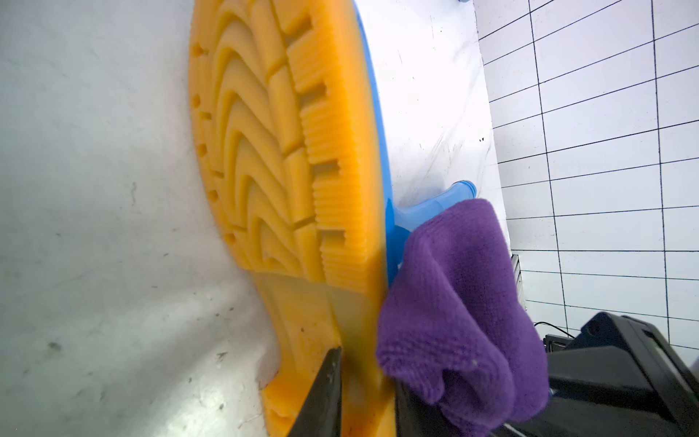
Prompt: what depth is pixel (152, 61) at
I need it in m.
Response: 0.095 m

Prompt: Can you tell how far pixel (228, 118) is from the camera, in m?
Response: 0.085 m

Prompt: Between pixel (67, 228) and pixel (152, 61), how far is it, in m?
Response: 0.064 m

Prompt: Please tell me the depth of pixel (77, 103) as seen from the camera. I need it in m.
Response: 0.079 m

